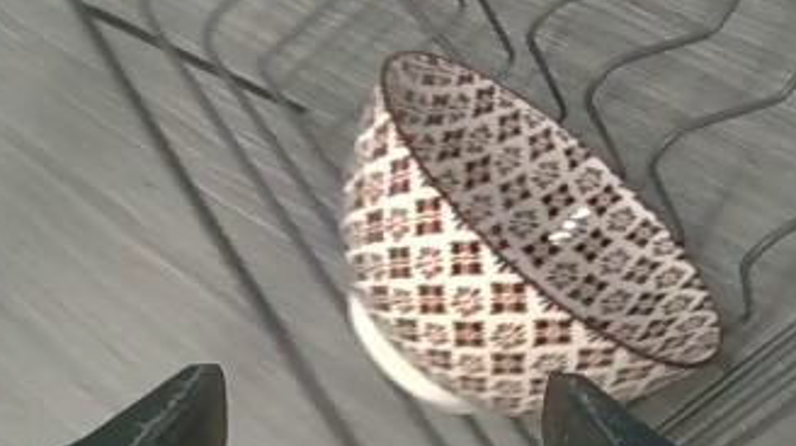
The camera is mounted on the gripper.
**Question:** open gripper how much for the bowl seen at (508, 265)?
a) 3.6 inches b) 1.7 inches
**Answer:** a)

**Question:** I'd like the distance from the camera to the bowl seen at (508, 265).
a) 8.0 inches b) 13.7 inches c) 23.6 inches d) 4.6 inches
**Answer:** a)

